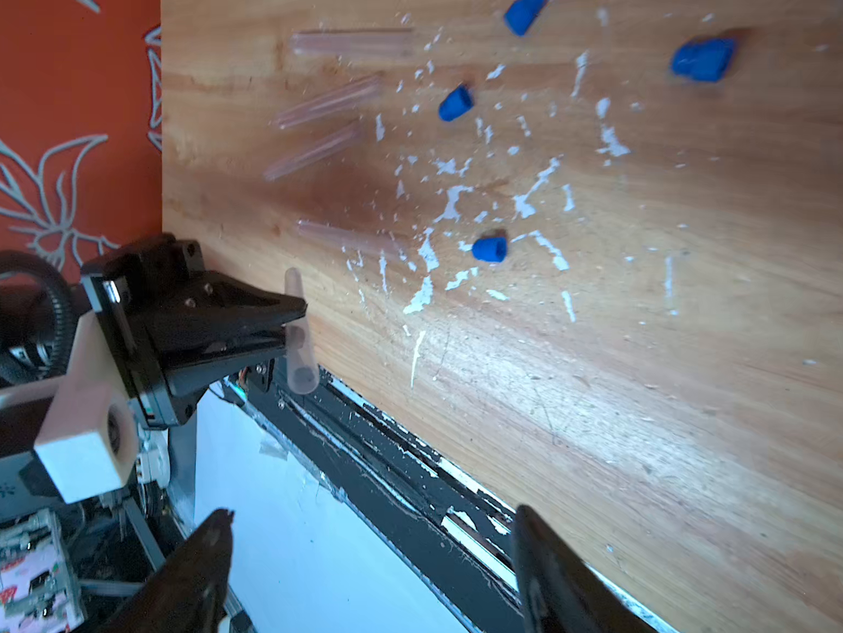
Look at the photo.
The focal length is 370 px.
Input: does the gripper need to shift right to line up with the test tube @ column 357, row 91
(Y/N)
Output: N
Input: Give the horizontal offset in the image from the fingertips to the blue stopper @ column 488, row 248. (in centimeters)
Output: right: 7.7 centimeters
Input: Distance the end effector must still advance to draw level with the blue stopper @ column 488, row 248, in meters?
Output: 0.183 meters
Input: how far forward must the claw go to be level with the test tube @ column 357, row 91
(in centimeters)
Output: 31.0 centimeters
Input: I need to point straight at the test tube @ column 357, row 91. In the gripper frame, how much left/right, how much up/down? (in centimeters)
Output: left: 1.7 centimeters and up: 11.1 centimeters
